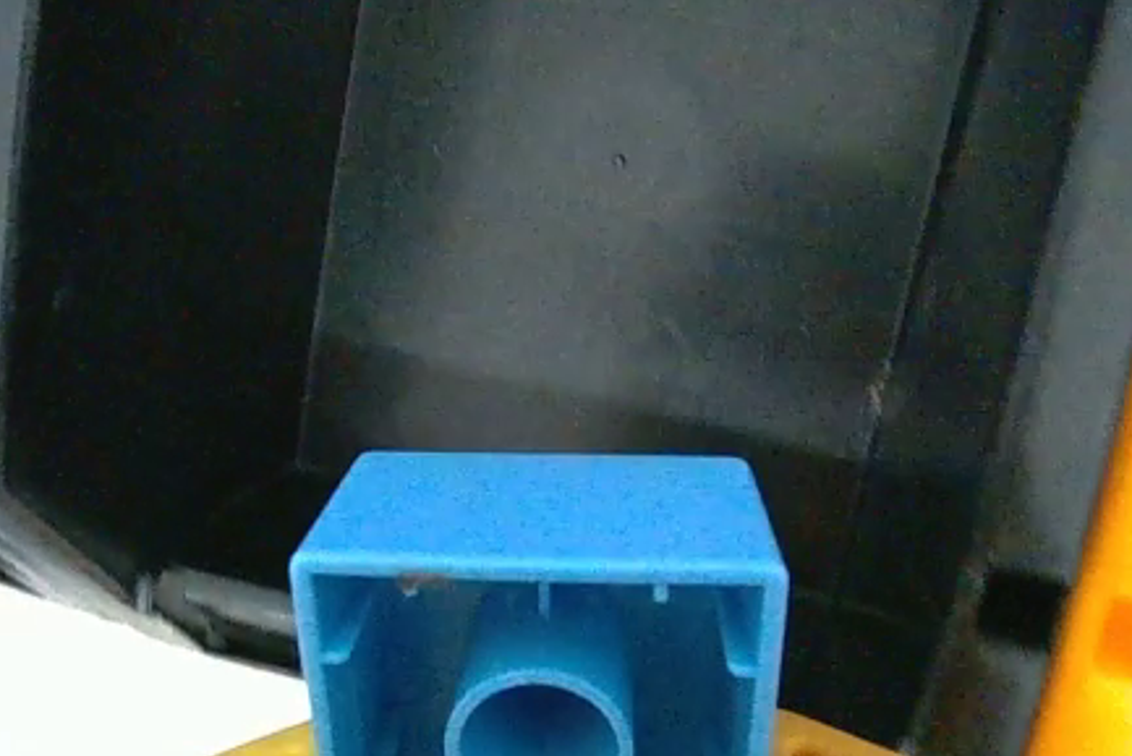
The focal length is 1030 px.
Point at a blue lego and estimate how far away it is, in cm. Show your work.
Location: (542, 634)
Edge pixels: (315, 732), (769, 732)
Size in pixels = 769 − 315 = 454 px
Actual size ≈ 3.0 cm
Depth = focal length × actual size ÷ size in pixels = 1030 × 3.0 ÷ 454 = 6.8 cm
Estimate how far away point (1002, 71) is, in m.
0.14
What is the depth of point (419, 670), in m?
0.08
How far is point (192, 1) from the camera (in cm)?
12.9
